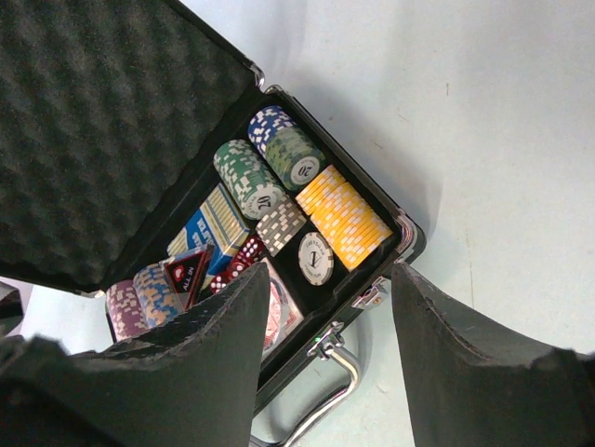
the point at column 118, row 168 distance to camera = 379 millimeters
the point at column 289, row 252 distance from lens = 321 millimeters
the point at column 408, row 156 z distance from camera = 298 millimeters
